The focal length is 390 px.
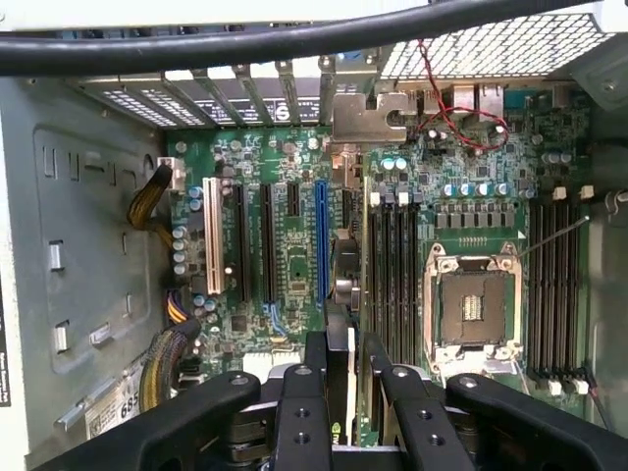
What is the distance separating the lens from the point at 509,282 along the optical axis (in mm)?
297

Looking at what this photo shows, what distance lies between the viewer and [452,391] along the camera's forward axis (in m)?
0.102

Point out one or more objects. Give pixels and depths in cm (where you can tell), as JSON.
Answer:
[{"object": "green motherboard", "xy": [294, 295], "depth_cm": 29.9}, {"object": "thin gpu card", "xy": [342, 281]}]

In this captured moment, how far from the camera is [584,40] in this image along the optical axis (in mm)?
198

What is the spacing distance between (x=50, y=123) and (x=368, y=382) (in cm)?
17.5

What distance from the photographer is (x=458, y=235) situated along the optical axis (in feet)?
0.968

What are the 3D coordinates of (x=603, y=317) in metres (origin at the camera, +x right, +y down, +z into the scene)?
(0.217, 0.058, 0.285)

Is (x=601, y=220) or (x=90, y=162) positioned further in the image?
(x=601, y=220)

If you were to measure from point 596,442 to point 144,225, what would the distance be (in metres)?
0.240

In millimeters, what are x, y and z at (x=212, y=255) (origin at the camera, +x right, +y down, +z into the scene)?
(-74, 12, 285)

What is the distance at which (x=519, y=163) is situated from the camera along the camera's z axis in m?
0.292

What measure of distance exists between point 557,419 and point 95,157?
0.230 m

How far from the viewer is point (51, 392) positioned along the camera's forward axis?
0.171 m

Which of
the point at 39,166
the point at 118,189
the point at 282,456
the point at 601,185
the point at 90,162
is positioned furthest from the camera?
the point at 601,185

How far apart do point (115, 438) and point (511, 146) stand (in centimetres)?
30.6

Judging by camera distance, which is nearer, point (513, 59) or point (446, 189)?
point (513, 59)

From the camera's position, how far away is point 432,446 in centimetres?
7.4

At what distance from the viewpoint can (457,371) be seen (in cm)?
29.4
